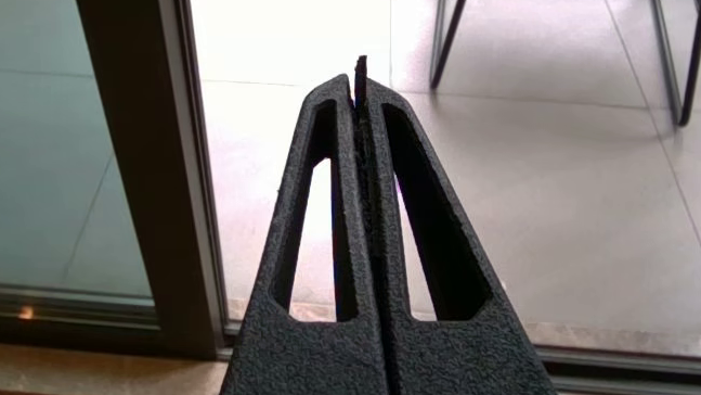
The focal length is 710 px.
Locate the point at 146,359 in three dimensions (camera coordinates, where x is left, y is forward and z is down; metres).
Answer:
(0.338, 1.171, 0.268)

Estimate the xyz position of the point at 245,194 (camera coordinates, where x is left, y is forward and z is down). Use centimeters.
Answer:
(22.2, 148.1, -0.4)

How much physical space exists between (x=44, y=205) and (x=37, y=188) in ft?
0.119

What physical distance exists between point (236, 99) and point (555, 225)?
30.12 inches

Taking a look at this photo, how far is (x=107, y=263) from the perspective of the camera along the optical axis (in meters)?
1.039

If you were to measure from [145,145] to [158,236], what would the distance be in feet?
0.560

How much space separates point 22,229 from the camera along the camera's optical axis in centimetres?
99.1

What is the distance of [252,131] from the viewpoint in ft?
5.265

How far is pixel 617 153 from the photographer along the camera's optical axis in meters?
1.621

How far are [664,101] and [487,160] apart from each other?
51.2 cm

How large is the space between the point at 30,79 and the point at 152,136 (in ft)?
0.496

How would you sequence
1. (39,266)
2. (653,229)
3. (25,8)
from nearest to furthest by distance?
(25,8)
(39,266)
(653,229)

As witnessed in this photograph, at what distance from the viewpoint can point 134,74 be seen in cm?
73.5

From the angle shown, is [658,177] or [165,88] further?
[658,177]

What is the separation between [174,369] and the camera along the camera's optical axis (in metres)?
1.164

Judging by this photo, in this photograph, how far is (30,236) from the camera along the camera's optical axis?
1.004 metres

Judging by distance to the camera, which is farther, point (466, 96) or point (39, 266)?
point (466, 96)

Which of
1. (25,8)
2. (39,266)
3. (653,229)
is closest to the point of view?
(25,8)

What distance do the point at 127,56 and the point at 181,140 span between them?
12.5 centimetres

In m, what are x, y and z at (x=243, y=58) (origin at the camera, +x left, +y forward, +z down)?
(0.275, 1.775, -0.352)

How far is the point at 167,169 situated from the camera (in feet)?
2.762

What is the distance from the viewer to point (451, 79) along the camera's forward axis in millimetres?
1759

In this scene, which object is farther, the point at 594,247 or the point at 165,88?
the point at 594,247
